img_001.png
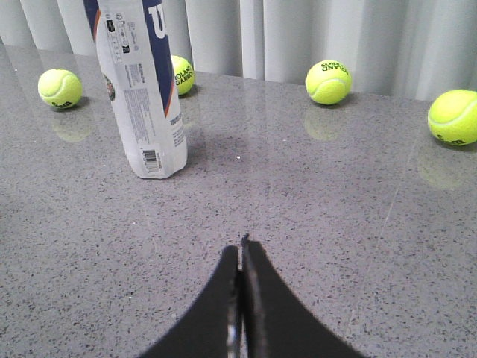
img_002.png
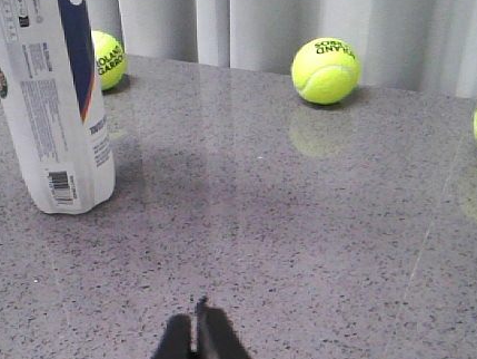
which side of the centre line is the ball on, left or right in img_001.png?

Right

